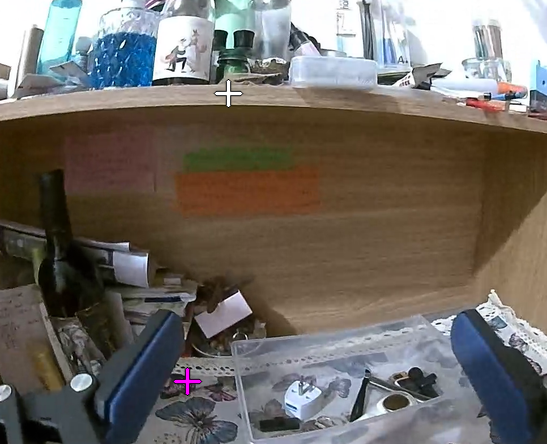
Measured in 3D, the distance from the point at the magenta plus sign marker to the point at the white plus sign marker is three hundred thirty-seven millimetres.
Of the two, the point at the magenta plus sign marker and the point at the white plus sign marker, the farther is the point at the magenta plus sign marker.
